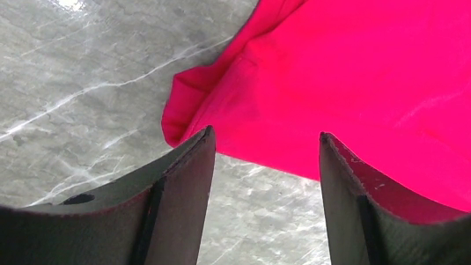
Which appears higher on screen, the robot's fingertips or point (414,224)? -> The robot's fingertips
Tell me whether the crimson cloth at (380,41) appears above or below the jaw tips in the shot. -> Above
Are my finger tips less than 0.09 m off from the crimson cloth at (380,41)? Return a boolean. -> False
